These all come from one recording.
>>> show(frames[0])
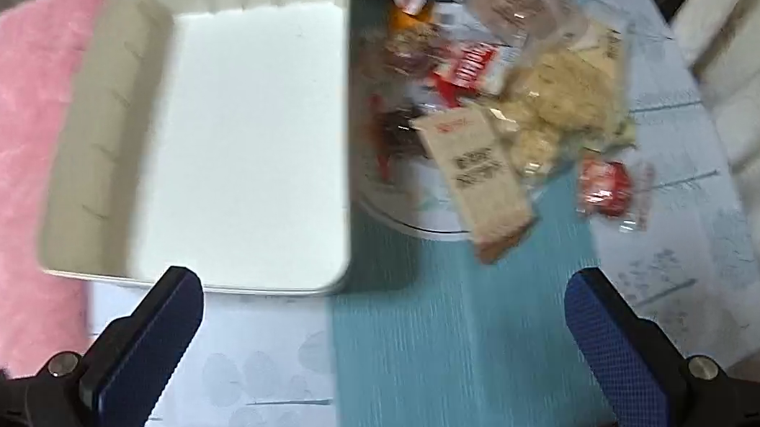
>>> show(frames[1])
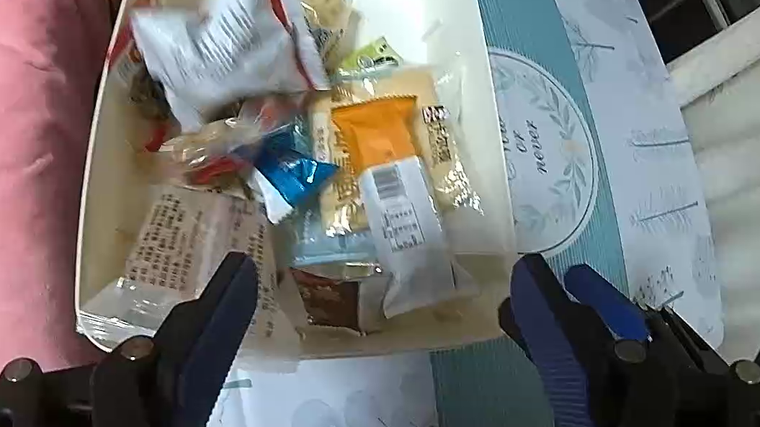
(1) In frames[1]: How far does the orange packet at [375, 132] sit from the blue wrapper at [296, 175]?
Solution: My estimate is 5.4cm.
